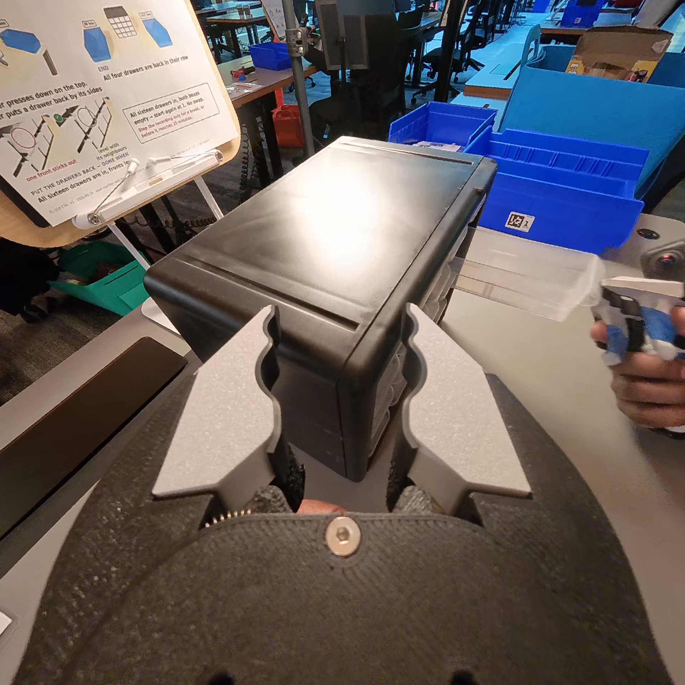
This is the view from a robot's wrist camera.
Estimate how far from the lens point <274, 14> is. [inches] approximately 83.0 inches
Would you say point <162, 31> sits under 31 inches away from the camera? yep
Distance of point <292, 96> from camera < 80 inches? nope
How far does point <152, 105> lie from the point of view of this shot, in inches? approximately 13.7 inches
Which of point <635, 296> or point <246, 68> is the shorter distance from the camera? point <635, 296>
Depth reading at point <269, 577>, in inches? approximately 1.8 inches
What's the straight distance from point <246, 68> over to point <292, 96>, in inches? approximately 85.2 inches
